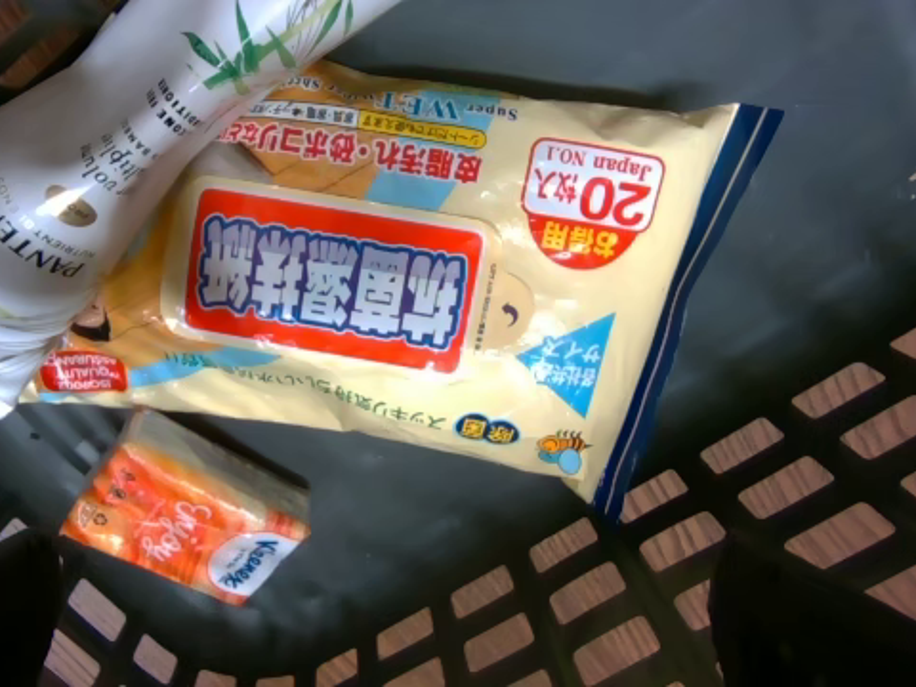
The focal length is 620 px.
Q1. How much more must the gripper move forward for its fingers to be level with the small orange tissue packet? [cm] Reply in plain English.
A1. Looks like 9cm.

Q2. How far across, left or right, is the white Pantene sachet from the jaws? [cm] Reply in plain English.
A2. Roughly 6cm left.

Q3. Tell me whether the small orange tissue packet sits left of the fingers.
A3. Yes.

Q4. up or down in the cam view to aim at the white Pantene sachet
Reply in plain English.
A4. Up in the wrist-cam view.

